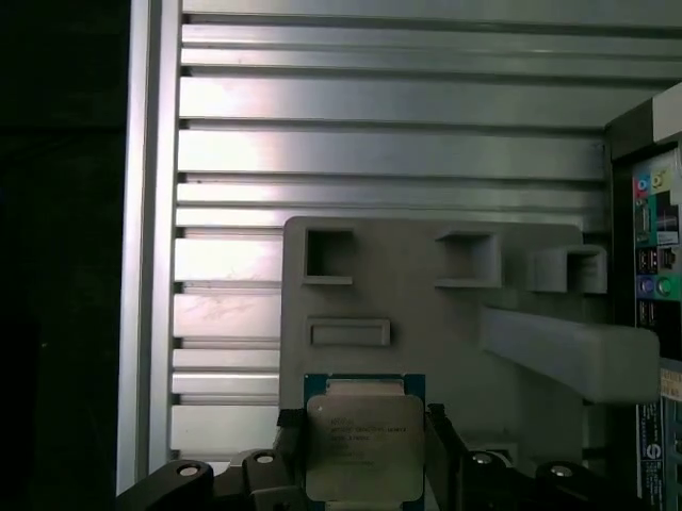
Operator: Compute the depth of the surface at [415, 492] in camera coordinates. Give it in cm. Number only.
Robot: 15.0
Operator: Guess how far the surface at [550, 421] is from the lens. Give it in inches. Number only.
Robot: 11.8
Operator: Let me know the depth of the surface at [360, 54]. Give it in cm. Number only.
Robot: 31.6
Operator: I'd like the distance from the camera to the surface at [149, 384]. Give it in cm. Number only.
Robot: 30.2
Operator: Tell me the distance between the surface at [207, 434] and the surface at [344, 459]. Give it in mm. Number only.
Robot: 185
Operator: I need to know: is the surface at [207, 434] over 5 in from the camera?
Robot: Yes
